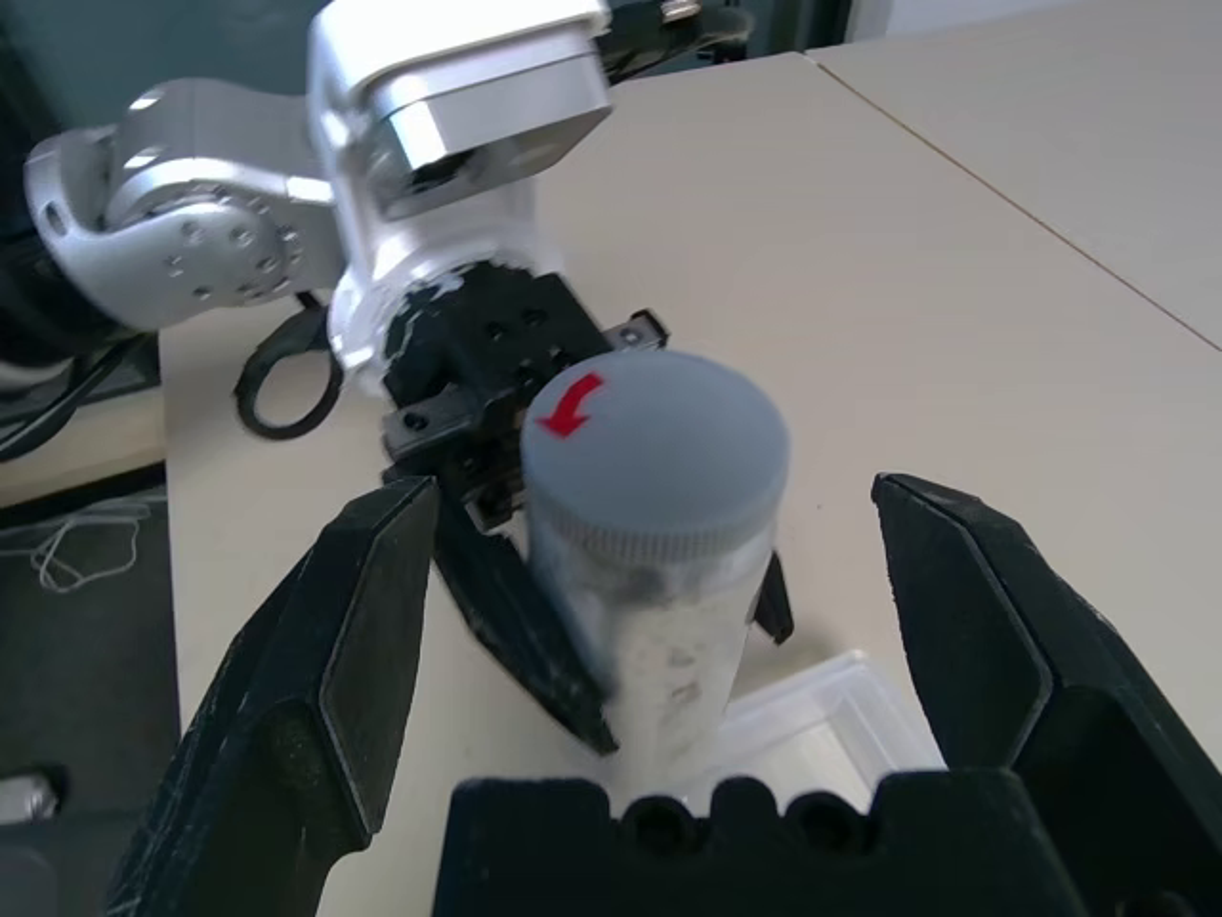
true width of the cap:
0.05 m
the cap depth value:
0.14 m
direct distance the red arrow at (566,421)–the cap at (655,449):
0.02 m
